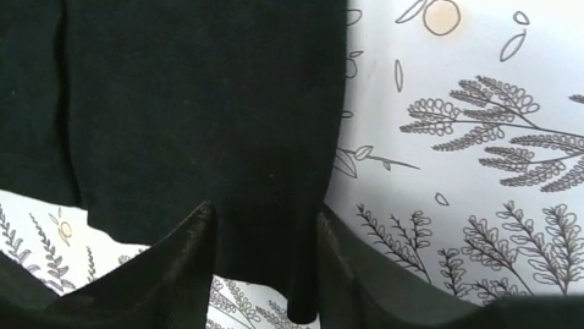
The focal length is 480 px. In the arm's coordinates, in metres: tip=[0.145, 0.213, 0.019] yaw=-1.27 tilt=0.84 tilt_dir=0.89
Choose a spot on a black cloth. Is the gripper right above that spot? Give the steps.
Black cloth: at (127, 17)
Where the gripper would land: (276, 207)
Gap right in the picture ≈ -0.059 m
Gap up in the picture ≈ 0.061 m
Picture right, in the arm's axes = (cos(yaw), sin(yaw)) = (cos(-1.27), sin(-1.27)) = (0.296, -0.955)
Picture up, in the arm's axes = (-sin(yaw), cos(yaw)) = (0.955, 0.296)
Move = gap right × picture right + gap up × picture up = -0.059 × (0.296, -0.955) + 0.061 × (0.955, 0.296) = (0.041, 0.074) m
Goal = tip + move = (0.145, 0.213) + (0.041, 0.074) = (0.186, 0.287) m
Distance to move = √(0.041² + 0.074²) = 0.085 m
Lined up (within 0.02 m)? 0.085 ≥ 0.02, so no
